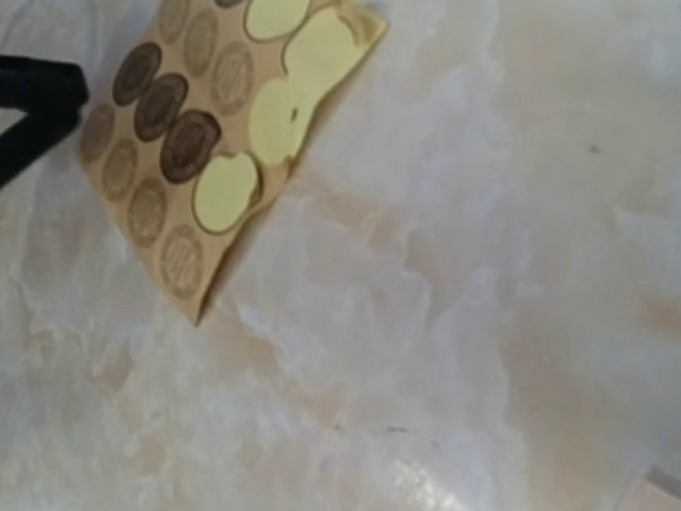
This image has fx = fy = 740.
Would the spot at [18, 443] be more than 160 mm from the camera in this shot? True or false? true
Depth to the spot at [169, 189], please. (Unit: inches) approximately 9.9 in
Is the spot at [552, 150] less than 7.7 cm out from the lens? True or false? false
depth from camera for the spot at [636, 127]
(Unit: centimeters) approximately 15.0 cm
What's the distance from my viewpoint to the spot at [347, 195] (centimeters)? approximately 20.2 cm
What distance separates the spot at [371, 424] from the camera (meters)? approximately 0.186 m
